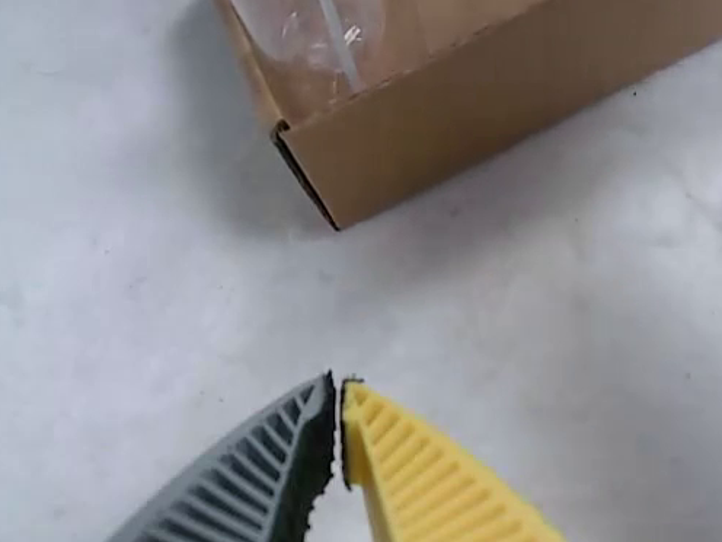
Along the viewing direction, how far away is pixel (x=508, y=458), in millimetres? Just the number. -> 161
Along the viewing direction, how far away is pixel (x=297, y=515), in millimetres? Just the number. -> 100
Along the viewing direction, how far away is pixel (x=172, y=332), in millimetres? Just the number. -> 208
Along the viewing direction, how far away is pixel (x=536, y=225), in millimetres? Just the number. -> 190
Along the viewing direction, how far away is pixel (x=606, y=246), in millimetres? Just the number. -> 181
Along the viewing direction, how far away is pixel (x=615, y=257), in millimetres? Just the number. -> 178
